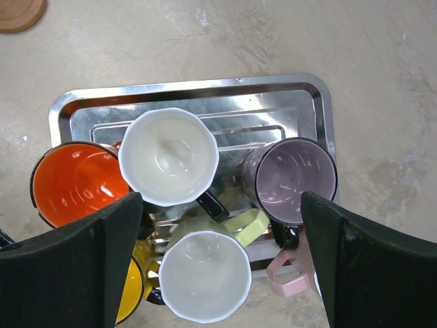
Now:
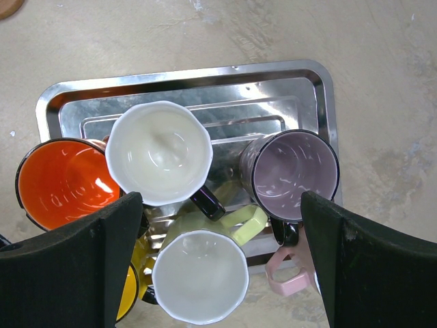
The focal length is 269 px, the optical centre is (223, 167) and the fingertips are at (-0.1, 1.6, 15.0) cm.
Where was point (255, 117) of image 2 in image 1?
[256, 126]
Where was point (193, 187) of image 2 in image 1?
[199, 190]
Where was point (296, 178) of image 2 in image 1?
[296, 184]
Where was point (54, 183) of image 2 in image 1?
[64, 185]
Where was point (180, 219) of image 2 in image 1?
[184, 222]
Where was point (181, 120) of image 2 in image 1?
[188, 127]
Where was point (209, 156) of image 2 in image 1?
[215, 160]
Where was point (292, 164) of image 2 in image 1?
[292, 171]
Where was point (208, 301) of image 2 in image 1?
[212, 301]
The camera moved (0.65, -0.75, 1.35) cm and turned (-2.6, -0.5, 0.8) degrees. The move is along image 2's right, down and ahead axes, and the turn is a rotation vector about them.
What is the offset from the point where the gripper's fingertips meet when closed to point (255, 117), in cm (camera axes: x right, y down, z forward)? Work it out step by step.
In image 1: (256, 126)
Lens distortion: small
Without the rotation = (256, 126) rotated by (2.6, 0.5, -0.8) degrees = (258, 113)
Disparity in y = 113 - 117 = -4 px, too small to triangulate
Estimated depth: about 33.6 cm
Right of the camera = (x - centre x) * depth / focal length = (255 - 223) * 33.6 / 269 = 4.0 cm
Down from the camera = (y - centre y) * depth / focal length = (117 - 167) * 33.6 / 269 = -6.2 cm
From the fingertips = (right, down, depth) - fingertips = (4.0, -6.2, 33.6) - (-0.1, 1.6, 15.0) = (4.1, -7.8, 18.6) cm
Between the fingers? no
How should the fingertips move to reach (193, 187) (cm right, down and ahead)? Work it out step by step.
In image 1: (199, 190)
Lens distortion: small, but there's too little parallax to triangulate reliably
Estimated depth: about 22.3 cm
Right of the camera = (x - centre x) * depth / focal length = (193 - 223) * 22.3 / 269 = -2.5 cm
Down from the camera = (y - centre y) * depth / focal length = (187 - 167) * 22.3 / 269 = 1.7 cm
From the fingertips = (right, down, depth) - fingertips = (-2.5, 1.7, 22.3) - (-0.1, 1.6, 15.0) = (-2.4, 0.1, 7.3) cm
Between the fingers? no
